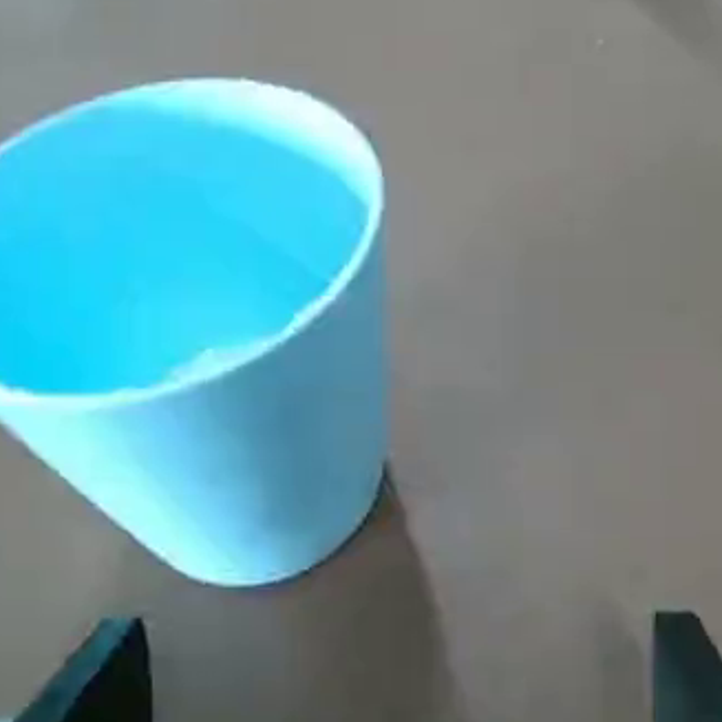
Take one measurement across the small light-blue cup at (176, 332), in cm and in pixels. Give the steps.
Actual size ≈ 7.4 cm
Edge pixels: (56, 470), (354, 129)
Size in pixels = √((354 - 56)² + (470 - 129)²) = 453 px
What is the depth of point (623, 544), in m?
0.186
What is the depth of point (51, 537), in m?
0.195
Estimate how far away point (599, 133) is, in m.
0.281
